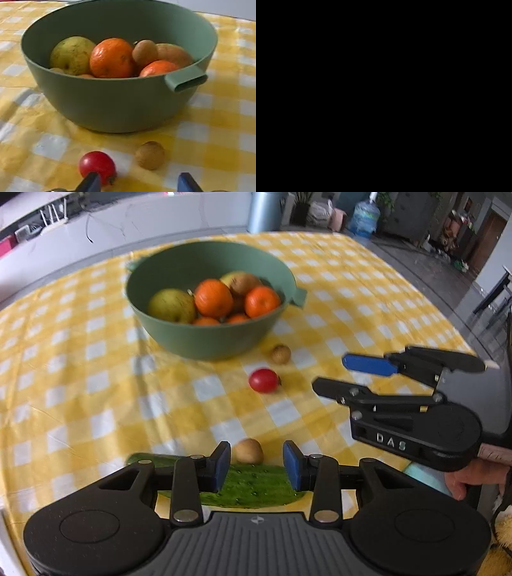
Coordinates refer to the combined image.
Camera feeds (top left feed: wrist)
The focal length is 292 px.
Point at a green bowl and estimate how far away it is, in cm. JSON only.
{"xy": [121, 105], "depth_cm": 22.9}
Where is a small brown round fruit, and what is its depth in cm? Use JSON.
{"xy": [150, 155], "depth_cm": 23.6}
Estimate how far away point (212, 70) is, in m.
0.37
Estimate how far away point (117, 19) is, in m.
0.36
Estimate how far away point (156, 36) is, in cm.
35.7
